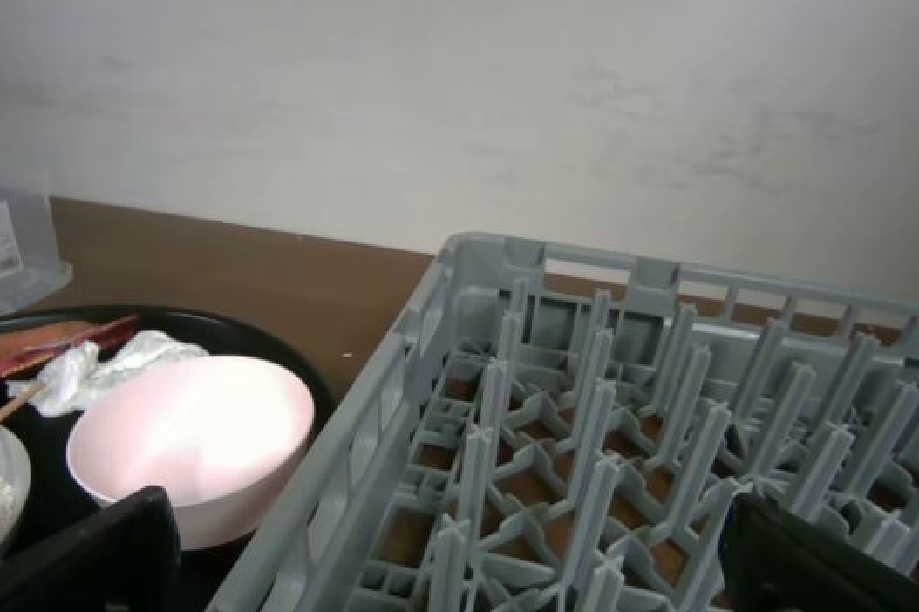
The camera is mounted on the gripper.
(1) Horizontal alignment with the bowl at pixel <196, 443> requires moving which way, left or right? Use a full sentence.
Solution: Horizontally, the bowl at pixel <196, 443> is offset from the gripper to the left.
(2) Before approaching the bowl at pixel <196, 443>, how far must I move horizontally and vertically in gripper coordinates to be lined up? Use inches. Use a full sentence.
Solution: The alignment correction needed for the bowl at pixel <196, 443> in the gripper's frame is 5.9 inches left and 5.6 inches down.
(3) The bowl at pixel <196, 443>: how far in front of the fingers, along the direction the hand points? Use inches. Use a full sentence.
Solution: Along the gripper's pointing direction, the bowl at pixel <196, 443> lies ahead of the fingertips by 8.0 inches.
